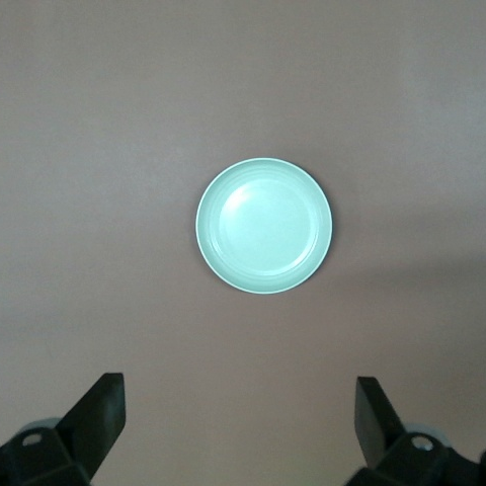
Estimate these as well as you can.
how far the plate at [263, 228] from gripper fingers
The fingertips are 0.442 m from the plate at [263, 228].
